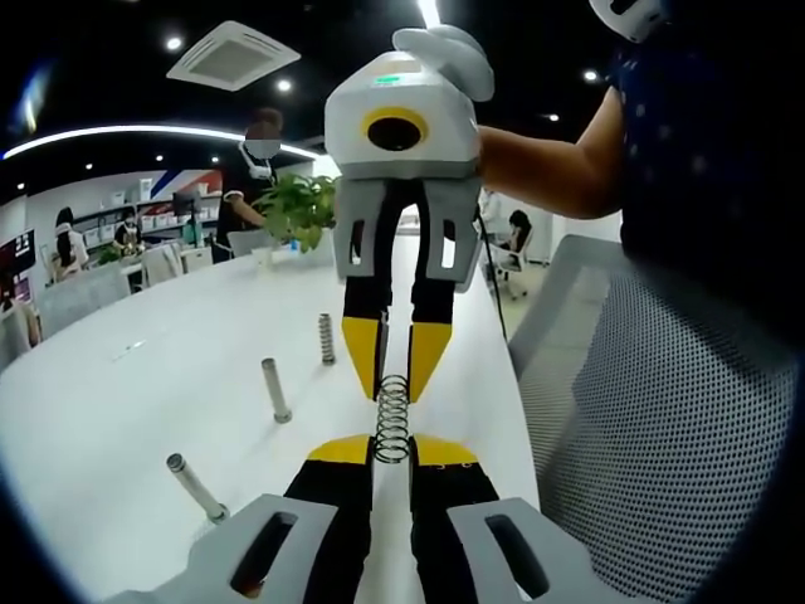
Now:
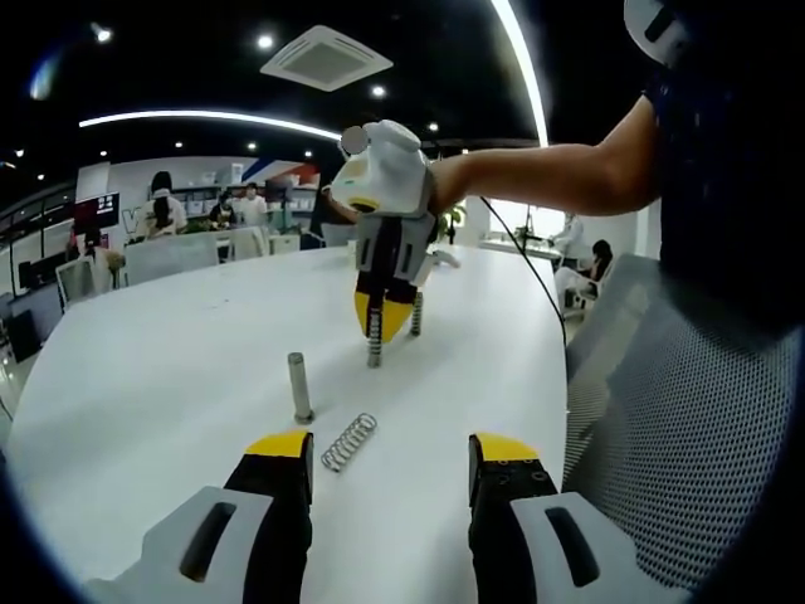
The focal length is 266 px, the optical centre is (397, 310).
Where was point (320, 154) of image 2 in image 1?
[225, 158]
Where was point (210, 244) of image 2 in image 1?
[121, 273]
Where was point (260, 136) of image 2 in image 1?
[168, 146]
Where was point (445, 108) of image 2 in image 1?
hidden
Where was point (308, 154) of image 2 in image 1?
[215, 159]
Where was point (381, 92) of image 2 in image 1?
[287, 86]
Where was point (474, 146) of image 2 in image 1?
hidden
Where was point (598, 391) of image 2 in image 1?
[559, 399]
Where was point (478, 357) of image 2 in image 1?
hidden
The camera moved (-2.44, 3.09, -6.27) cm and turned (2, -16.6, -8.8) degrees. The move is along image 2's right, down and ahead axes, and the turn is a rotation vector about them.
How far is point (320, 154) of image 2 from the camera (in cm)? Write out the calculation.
Match in image 1: (225, 158)
Lens distortion: too large to triangulate
Depth by eye ≈ 461.4 cm
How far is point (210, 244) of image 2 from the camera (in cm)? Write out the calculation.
Match in image 1: (121, 273)
Lens distortion: too large to triangulate
Depth by eye ≈ 102.0 cm
